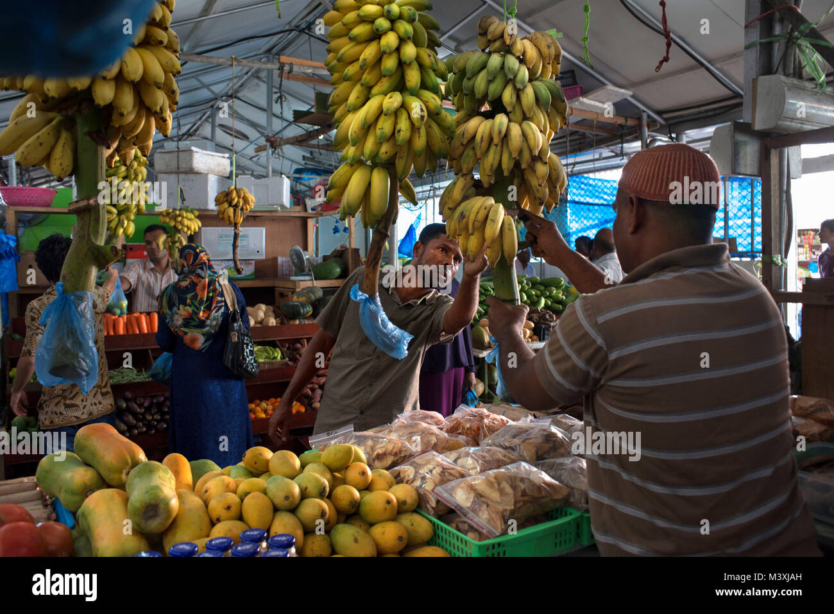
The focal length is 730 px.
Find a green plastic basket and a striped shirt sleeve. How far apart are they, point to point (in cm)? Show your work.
Green plastic basket: at (512, 544), depth ≈ 174.6 cm
Striped shirt sleeve: at (572, 355), depth ≈ 163.0 cm
Offset across the image ≈ 47.2 cm
Depth offset = 174.6 − 163.0 = 11.6 cm
Straight-line distance = √(offset across the image² + depth offset²) = √(47.2² + 11.6²) = 48.6 cm
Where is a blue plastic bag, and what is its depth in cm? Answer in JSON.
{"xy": [67, 341], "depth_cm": 200.4}
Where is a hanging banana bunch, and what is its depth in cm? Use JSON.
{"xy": [509, 111], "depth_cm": 186.2}
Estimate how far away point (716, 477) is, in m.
1.585
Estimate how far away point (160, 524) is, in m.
1.664
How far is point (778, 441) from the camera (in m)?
1.639
